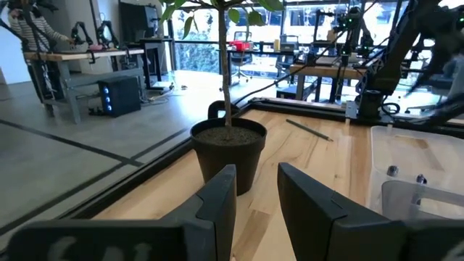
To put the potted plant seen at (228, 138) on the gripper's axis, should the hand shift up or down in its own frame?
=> down
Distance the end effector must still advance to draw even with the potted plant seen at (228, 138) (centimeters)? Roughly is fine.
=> 26
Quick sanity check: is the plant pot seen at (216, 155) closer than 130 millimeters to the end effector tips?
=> nope
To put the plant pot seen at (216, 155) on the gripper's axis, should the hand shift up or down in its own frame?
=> down
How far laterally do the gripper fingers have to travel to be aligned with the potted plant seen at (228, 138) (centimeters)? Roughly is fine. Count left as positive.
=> 2
